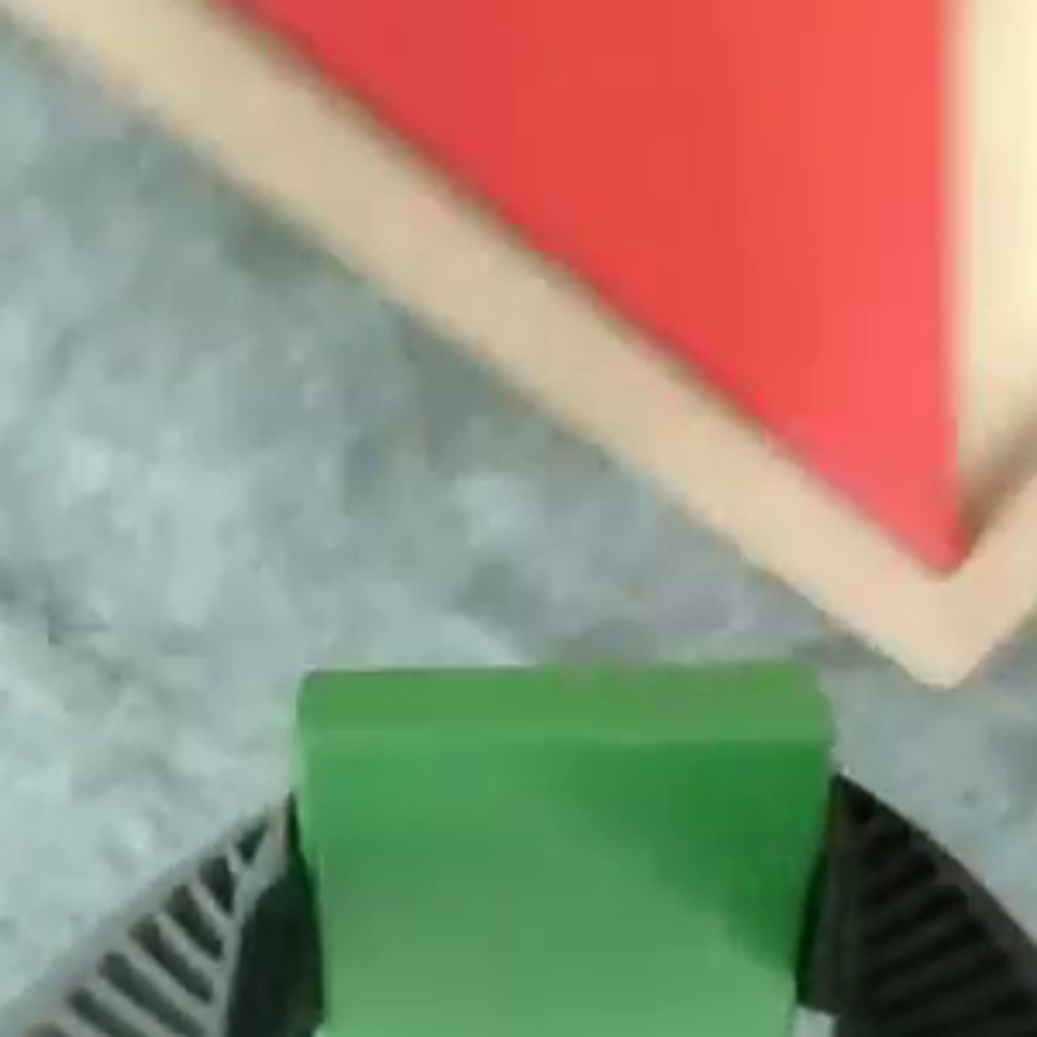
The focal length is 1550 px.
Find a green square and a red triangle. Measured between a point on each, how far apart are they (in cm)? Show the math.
Green square: at (563, 859), depth ~ 11.9 cm
Red triangle: at (676, 60), depth ~ 14.1 cm
Offset across the image ~ 7.0 cm
Depth offset = 14.1 - 11.9 = 2.2 cm
Distance = sqrt(offset across the image**2 + depth offset**2) = sqrt(7.0**2 + 2.2**2) = 7.3 cm
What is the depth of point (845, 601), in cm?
16.3
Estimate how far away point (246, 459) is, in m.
0.17
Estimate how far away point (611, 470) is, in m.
0.17
